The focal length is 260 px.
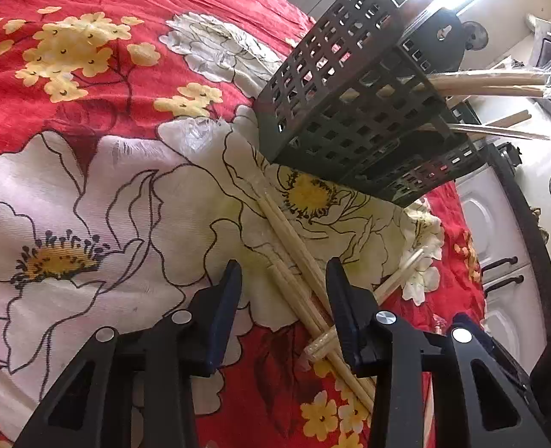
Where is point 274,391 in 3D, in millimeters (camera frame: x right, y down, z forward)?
(-1, 74, 100)

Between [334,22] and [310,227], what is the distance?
4.86 inches

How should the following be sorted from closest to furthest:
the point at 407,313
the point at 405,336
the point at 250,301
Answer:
the point at 405,336 → the point at 250,301 → the point at 407,313

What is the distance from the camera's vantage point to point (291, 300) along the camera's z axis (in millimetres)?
125

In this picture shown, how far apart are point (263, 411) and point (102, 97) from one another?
0.551ft

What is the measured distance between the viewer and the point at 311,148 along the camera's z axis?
0.148 meters

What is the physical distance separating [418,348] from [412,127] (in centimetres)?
12.7

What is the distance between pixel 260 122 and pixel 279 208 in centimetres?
6.3

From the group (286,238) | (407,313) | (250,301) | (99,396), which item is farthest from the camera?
(407,313)

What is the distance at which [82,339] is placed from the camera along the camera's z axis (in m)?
0.066

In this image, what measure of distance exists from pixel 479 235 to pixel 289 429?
0.745m

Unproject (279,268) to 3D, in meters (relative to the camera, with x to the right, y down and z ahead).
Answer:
(0.002, 0.022, 0.129)

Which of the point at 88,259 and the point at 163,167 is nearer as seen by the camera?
the point at 88,259

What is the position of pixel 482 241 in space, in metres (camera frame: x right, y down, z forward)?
(0.565, 0.058, 0.559)

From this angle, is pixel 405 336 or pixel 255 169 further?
pixel 255 169

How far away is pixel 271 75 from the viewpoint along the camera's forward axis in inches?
7.56

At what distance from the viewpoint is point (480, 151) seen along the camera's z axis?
17.5cm

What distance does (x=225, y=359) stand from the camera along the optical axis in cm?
9.5

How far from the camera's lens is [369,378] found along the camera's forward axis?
134 mm

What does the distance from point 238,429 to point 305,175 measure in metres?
0.143

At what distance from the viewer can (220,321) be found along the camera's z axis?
0.081 m

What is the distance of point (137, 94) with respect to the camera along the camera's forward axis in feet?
0.386

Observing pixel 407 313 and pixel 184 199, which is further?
pixel 407 313
